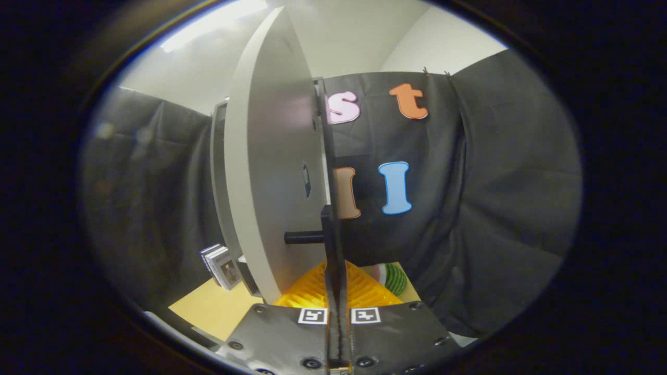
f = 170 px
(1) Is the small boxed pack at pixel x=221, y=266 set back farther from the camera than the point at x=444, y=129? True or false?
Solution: false
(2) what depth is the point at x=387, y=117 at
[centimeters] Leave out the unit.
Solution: 80.6
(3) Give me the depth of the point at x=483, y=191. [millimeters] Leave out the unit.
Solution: 664
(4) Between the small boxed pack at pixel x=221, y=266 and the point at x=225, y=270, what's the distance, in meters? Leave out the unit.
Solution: 0.040
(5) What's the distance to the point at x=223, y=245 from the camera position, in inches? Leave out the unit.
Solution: 35.7
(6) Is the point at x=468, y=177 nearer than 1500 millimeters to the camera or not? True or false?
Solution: true
